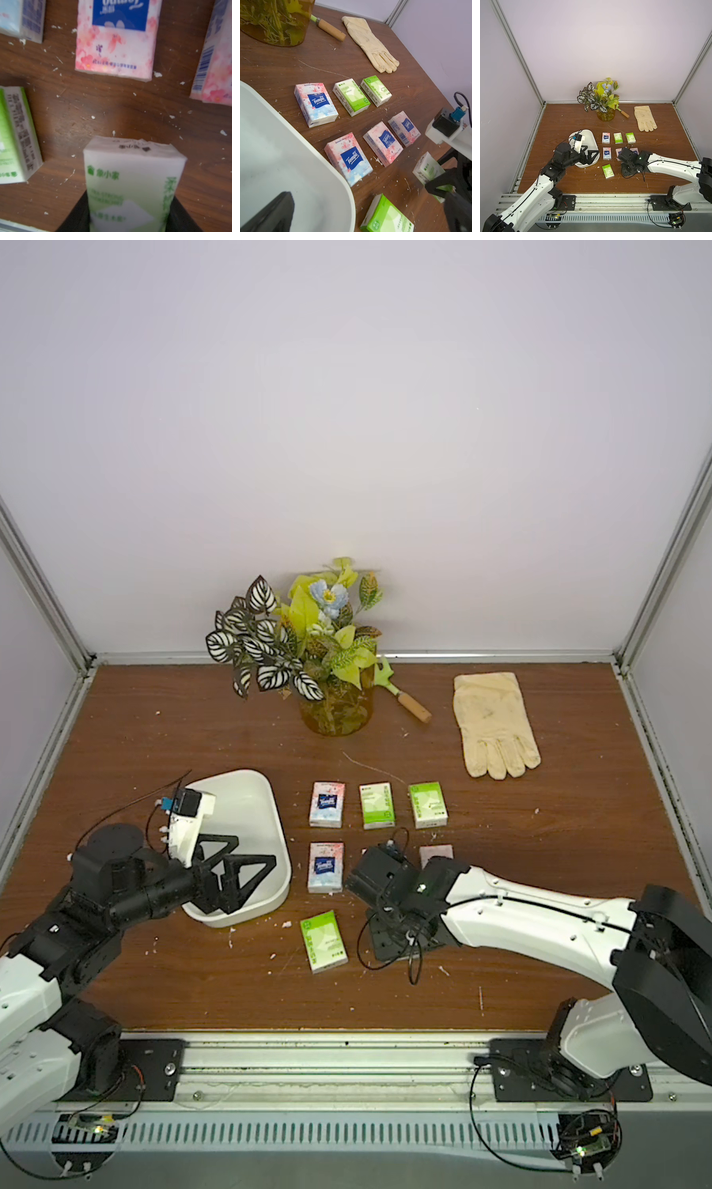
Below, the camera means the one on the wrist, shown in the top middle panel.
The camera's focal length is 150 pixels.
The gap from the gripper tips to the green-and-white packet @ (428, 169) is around 221 millimeters.
